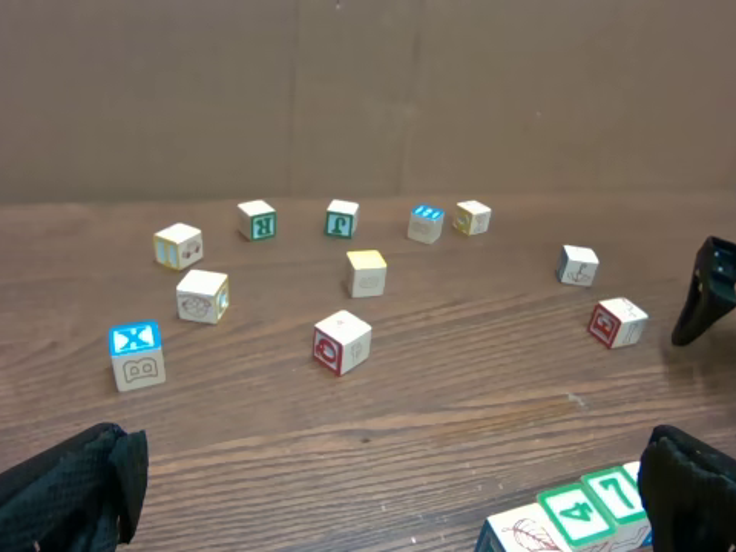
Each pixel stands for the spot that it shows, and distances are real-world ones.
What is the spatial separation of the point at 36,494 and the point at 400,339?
340mm

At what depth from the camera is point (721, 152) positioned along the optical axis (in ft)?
2.757

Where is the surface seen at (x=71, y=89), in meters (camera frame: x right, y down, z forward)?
(-0.304, -0.191, 0.511)

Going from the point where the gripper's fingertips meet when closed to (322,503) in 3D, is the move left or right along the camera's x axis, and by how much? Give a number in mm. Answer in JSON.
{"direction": "left", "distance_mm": 25}

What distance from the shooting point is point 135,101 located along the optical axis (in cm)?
53.3

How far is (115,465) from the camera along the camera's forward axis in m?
0.088

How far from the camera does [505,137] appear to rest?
2.266 ft

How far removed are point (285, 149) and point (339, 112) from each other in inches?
3.09

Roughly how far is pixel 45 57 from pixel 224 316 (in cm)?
33.3

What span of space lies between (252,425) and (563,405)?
0.217 m

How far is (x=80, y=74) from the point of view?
0.507 metres

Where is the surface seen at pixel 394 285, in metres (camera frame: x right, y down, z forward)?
(0.026, 0.010, 0.472)

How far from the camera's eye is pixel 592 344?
0.423 metres

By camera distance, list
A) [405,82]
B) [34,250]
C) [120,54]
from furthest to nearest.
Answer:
[405,82] > [120,54] > [34,250]

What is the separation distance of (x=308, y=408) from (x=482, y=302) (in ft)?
0.677

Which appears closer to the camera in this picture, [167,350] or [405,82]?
[167,350]

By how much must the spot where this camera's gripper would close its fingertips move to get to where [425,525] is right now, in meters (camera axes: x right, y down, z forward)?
(0.030, 0.099, 0.169)

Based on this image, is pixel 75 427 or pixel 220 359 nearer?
pixel 75 427

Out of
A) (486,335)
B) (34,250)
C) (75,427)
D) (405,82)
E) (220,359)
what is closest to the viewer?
(75,427)

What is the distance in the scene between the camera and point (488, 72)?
25.02 inches

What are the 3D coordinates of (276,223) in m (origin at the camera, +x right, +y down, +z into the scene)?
(-0.096, -0.056, 0.527)

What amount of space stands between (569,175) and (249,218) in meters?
0.507

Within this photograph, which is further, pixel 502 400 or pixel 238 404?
pixel 502 400

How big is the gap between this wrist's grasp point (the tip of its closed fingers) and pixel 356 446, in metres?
0.221

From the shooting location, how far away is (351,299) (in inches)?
17.47

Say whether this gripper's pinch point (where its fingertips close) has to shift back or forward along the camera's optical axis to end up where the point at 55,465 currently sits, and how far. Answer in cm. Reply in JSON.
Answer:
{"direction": "back", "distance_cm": 2.1}

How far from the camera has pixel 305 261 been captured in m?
0.493
